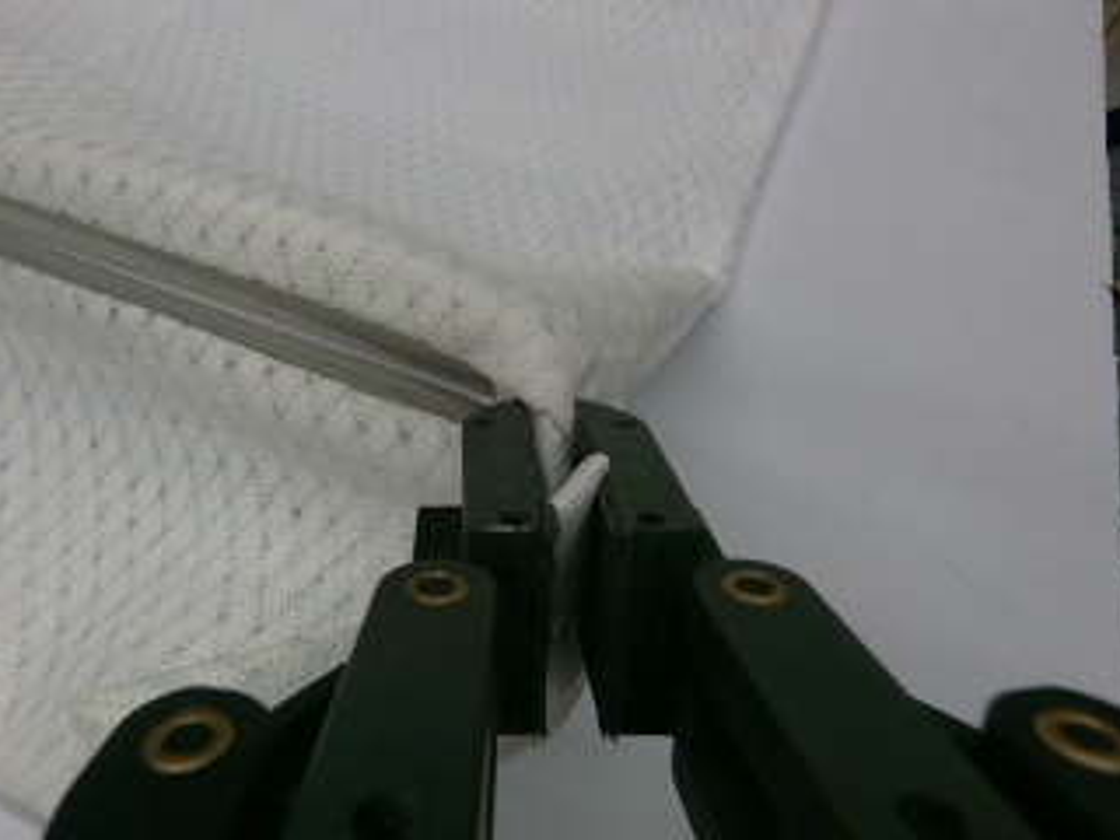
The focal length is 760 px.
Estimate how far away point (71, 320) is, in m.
0.165
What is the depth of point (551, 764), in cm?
13.4
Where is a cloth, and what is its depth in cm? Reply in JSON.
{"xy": [78, 509], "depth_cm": 14.9}
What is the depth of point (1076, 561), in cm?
15.6
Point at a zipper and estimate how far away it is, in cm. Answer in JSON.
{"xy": [264, 320], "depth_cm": 15.2}
